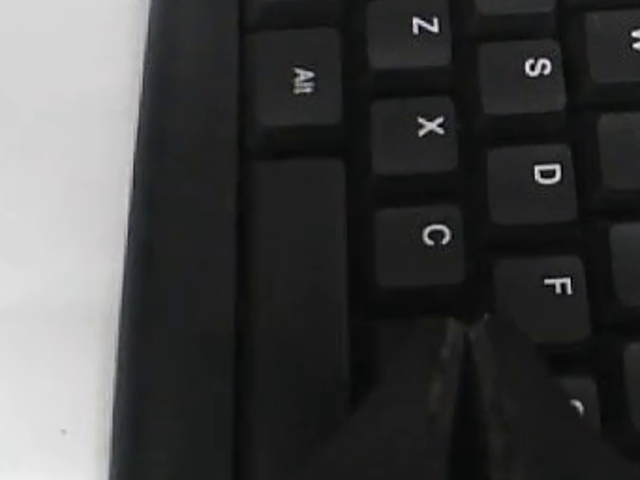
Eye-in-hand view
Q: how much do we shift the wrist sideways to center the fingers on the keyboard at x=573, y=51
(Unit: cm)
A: 2.0 cm right
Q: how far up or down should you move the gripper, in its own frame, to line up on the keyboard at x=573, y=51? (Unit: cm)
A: 3.7 cm up
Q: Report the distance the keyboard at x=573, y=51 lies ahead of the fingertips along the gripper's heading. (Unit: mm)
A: 58 mm
